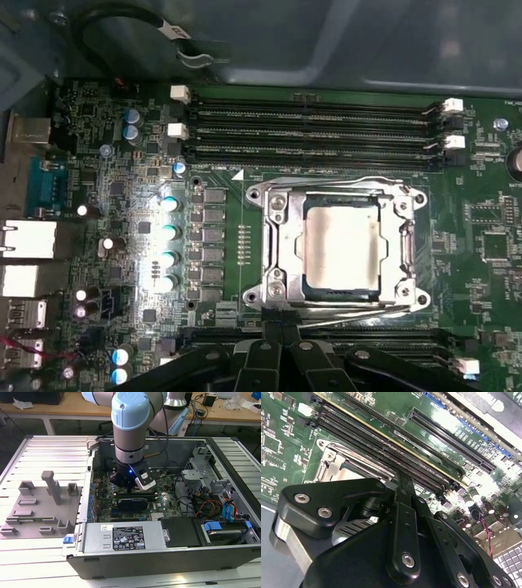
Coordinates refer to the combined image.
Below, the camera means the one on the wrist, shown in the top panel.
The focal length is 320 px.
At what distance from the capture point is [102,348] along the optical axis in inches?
6.63

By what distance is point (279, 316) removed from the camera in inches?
6.54

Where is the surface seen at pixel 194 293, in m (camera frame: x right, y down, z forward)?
(-0.036, 0.050, 0.174)

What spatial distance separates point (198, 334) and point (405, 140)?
0.520 ft

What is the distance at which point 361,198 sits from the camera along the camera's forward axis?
179 millimetres

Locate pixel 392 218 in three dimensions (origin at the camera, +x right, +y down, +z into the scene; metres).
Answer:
(0.073, 0.010, 0.178)

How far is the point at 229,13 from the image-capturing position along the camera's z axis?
13.6cm

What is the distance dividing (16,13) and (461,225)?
231 millimetres

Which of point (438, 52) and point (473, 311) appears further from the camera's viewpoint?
point (473, 311)

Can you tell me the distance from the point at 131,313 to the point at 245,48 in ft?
0.492

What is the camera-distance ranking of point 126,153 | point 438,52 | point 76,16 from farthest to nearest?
1. point 126,153
2. point 438,52
3. point 76,16

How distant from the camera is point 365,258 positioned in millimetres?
173

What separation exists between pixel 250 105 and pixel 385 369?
5.64 inches

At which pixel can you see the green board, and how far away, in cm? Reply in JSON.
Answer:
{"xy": [105, 163], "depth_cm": 18.0}

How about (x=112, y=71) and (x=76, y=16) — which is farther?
(x=112, y=71)

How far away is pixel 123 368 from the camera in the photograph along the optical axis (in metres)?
0.163

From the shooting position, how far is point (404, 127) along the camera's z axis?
7.38 inches

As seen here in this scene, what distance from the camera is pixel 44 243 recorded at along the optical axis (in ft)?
0.474

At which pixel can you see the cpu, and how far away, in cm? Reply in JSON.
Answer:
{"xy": [342, 244], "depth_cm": 17.3}
